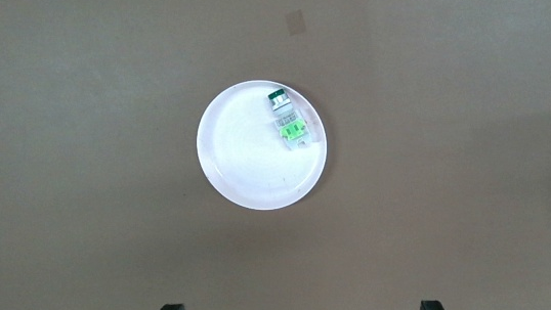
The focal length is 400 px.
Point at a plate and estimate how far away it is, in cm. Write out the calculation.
Location: (249, 164)
Opposite edges: (197, 144), (326, 144)
Apparent size = 326 - 197 = 129 px
Real size ≈ 18.4 cm
Depth = focal length × real size / apparent size = 400 × 18.4 / 129 = 57.1 cm
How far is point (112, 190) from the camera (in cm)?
60.1
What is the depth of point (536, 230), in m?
0.578
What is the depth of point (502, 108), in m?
0.548
